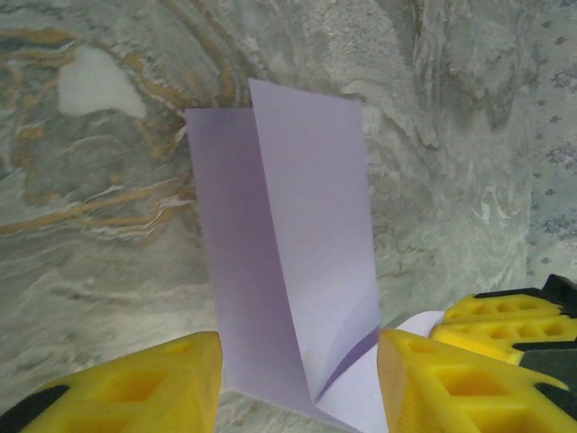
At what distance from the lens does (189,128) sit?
113mm

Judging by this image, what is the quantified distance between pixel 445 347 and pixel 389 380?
1.5 centimetres

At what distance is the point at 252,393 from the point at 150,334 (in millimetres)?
48

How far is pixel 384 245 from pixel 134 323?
5.81 inches

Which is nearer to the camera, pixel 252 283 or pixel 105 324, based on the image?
pixel 105 324

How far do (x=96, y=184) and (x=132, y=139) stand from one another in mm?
16

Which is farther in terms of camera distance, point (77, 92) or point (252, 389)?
point (252, 389)

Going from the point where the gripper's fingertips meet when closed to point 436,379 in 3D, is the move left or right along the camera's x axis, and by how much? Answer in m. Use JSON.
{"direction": "right", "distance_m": 0.026}

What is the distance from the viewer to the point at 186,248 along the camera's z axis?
115 mm

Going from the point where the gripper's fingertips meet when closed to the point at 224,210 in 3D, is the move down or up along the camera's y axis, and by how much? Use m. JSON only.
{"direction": "up", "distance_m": 0.037}

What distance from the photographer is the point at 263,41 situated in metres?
0.132

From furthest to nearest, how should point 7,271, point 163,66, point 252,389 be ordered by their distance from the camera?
point 252,389 → point 163,66 → point 7,271

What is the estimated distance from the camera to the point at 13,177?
3.20 inches

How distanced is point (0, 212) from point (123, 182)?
0.094 ft

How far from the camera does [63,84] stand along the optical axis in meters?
0.087

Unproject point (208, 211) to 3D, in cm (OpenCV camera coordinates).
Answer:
(-2.8, -0.2, 12.0)

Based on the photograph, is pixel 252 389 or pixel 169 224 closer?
pixel 169 224

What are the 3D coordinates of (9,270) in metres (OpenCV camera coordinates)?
(-0.067, 0.012, 0.082)

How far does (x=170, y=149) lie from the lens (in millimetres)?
109

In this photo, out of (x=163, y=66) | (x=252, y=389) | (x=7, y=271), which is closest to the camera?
(x=7, y=271)

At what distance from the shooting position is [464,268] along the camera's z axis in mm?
324

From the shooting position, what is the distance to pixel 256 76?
130mm

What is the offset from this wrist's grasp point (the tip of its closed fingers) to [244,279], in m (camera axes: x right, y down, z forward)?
(-0.018, -0.014, 0.029)

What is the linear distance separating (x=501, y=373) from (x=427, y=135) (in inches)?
7.99

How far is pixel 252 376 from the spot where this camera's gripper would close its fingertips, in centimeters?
4.7

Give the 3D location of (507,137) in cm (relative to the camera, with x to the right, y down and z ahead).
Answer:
(24.1, -9.0, 39.5)

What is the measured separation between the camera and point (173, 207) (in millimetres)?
111
